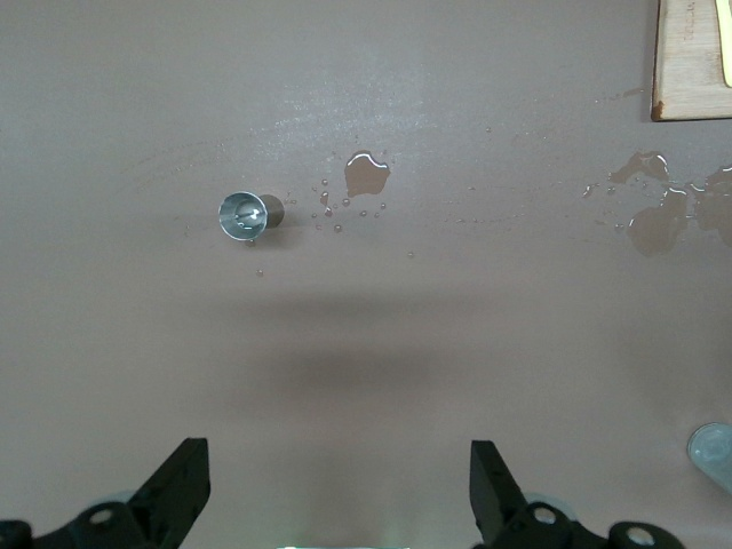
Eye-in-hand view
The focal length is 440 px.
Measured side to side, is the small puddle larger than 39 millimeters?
yes
